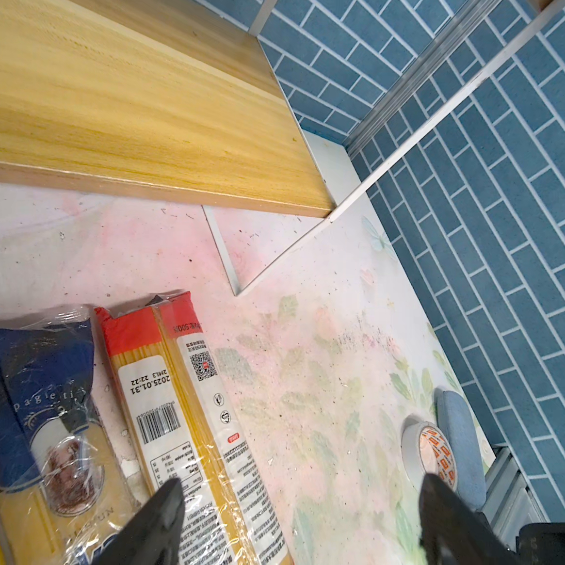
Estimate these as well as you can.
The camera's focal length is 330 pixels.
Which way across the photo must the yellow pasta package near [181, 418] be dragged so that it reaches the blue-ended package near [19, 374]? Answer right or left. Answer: left
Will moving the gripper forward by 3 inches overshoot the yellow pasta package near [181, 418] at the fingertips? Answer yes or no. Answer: No.
